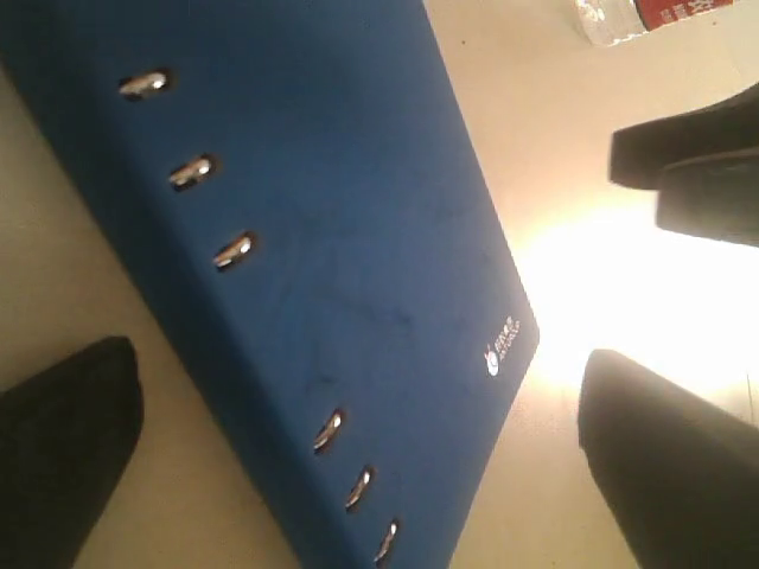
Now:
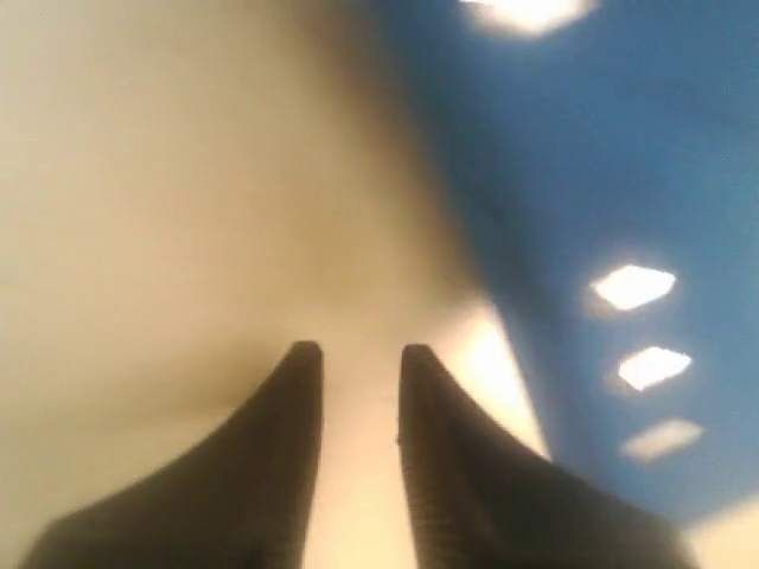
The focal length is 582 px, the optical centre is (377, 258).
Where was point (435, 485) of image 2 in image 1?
on the gripper
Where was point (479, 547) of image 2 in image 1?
on the gripper
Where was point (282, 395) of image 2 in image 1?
on the gripper
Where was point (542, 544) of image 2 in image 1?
on the gripper
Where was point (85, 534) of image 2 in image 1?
on the gripper
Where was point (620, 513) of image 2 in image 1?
on the gripper
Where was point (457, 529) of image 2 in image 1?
on the gripper
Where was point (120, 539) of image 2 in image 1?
on the gripper
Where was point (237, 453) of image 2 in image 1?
on the gripper
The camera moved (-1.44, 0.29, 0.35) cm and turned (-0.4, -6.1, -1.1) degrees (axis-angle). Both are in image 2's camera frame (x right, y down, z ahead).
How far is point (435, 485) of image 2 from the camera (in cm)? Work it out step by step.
Same point in image 1: it moves with the camera, so can't triangulate
Depth: about 9.4 cm
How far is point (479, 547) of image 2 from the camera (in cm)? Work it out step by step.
Same point in image 1: it moves with the camera, so can't triangulate
Depth: about 6.5 cm
